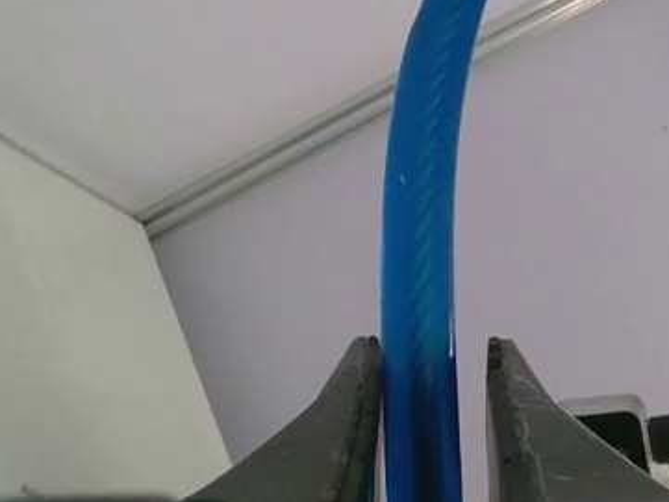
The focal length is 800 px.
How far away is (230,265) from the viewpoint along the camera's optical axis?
3.052 ft

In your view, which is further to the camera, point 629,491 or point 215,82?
point 215,82

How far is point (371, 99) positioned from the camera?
2.986 ft

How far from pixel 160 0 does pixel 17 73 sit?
13.1cm

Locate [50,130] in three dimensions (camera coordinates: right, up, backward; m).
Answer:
(-0.253, 0.109, -0.768)

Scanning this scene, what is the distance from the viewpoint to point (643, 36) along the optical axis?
0.852 meters

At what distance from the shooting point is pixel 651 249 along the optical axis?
0.789 meters

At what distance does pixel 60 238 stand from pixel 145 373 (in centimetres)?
13.8

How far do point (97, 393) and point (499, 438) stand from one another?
0.592 meters

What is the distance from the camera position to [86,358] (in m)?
0.656

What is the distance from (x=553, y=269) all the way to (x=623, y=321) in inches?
3.57

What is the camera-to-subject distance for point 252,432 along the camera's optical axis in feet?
2.832

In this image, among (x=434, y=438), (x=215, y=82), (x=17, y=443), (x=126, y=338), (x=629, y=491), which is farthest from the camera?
(x=215, y=82)

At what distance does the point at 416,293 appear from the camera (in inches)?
4.74

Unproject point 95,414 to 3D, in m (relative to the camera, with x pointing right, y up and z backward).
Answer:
(-0.176, -0.123, -0.626)

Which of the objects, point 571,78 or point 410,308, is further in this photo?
point 571,78

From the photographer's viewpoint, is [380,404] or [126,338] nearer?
[380,404]

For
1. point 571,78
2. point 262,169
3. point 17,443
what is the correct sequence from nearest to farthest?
point 17,443
point 571,78
point 262,169

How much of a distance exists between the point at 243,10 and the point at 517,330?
0.409 metres

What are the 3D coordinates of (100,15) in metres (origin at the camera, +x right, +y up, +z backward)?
(-0.183, 0.188, -0.671)

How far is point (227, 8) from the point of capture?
28.18 inches

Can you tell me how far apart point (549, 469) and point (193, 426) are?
0.714 m

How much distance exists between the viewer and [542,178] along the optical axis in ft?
2.778
